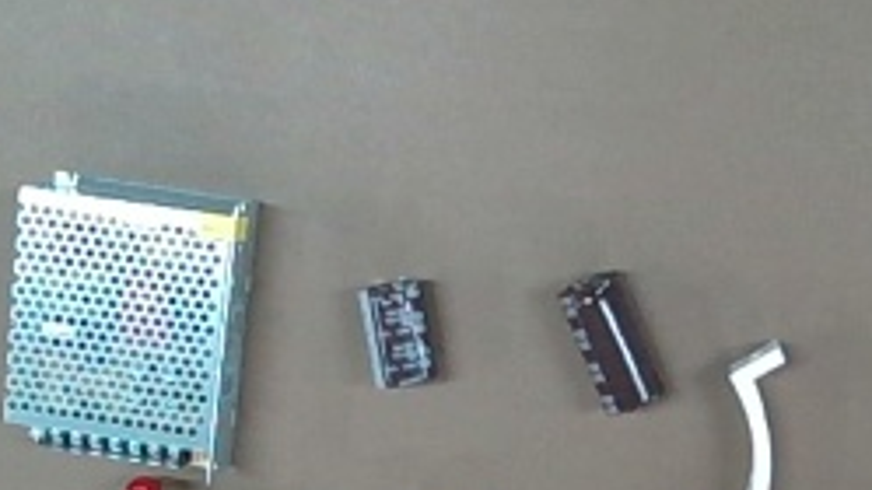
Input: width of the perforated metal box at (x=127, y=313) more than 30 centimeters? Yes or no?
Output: No
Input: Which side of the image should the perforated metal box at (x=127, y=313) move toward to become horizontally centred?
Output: right
